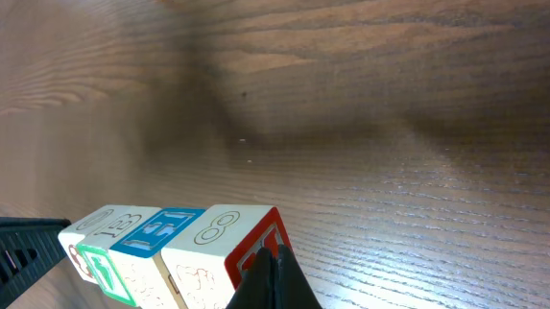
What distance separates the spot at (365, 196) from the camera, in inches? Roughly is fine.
About 7 inches from the camera.

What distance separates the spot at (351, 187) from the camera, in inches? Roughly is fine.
About 7 inches from the camera.

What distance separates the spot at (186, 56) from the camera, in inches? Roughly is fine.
About 11 inches from the camera.

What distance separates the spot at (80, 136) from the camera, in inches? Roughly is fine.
About 16 inches from the camera.

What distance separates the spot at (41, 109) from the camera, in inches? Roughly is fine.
About 19 inches from the camera.

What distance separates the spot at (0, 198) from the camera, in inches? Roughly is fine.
About 23 inches from the camera.

